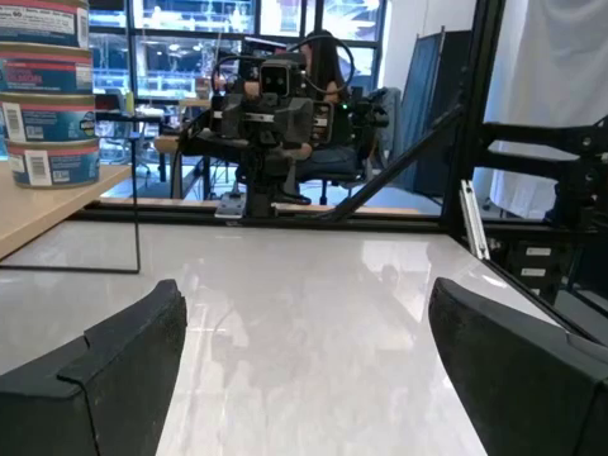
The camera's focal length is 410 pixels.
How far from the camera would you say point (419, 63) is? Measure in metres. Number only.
3.319
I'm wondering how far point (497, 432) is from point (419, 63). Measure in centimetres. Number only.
360.5
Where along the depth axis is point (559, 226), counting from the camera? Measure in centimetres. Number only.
77.2
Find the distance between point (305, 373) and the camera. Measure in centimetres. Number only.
32.1
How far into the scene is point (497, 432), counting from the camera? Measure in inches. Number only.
3.3
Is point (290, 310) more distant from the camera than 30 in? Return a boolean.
false
